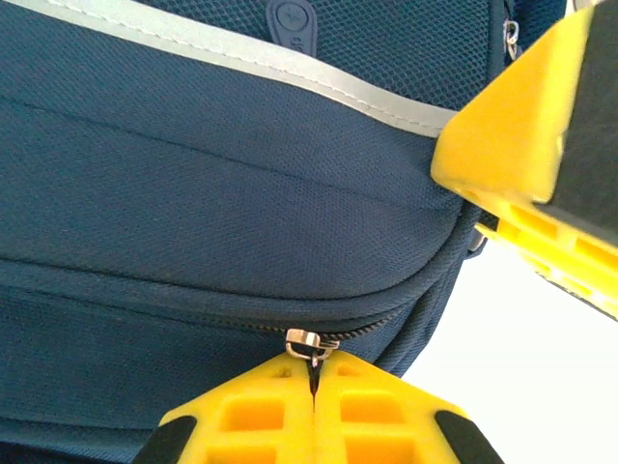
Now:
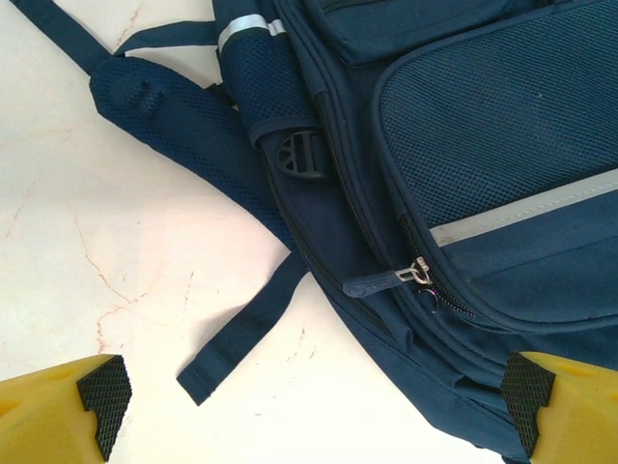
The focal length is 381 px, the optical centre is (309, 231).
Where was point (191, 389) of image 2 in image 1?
out of view
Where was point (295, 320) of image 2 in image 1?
out of view
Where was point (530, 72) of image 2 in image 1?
out of view
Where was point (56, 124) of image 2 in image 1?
out of view
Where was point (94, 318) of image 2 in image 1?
out of view
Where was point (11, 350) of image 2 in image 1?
out of view
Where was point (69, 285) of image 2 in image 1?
out of view
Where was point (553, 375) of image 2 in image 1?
on the gripper
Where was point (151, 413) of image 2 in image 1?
out of view
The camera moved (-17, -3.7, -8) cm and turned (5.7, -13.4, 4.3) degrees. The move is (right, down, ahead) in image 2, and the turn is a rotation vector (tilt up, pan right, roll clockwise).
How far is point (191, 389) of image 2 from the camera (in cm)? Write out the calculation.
Match in image 1: out of view, so can't triangulate
Depth ≈ 25.3 cm
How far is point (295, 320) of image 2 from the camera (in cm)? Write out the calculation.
Match in image 1: out of view, so can't triangulate
Depth ≈ 26.7 cm
